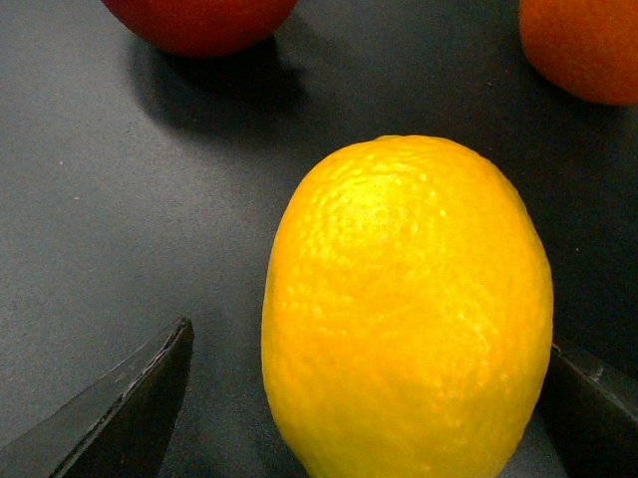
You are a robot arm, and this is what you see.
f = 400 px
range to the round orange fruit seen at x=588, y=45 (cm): 14.3
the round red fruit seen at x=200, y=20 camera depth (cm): 12.3
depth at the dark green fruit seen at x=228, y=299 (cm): not in view
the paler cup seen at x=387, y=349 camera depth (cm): paler cup not found
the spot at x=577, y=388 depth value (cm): 7.8
